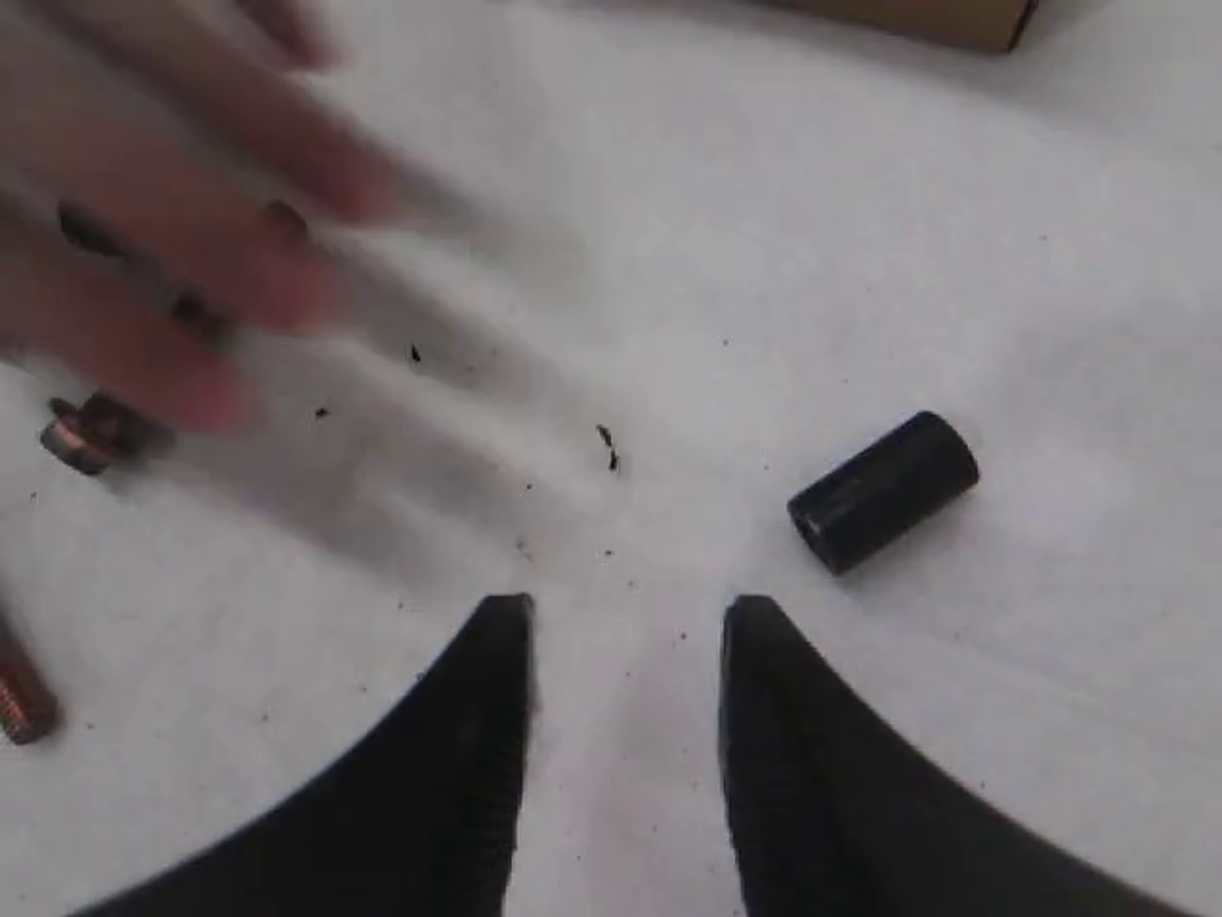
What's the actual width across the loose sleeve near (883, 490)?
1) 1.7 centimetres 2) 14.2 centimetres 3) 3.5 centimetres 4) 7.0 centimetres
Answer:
1
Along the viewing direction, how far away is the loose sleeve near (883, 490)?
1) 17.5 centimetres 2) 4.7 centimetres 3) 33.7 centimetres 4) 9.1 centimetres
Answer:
1
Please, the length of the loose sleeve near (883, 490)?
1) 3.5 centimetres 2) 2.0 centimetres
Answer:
1
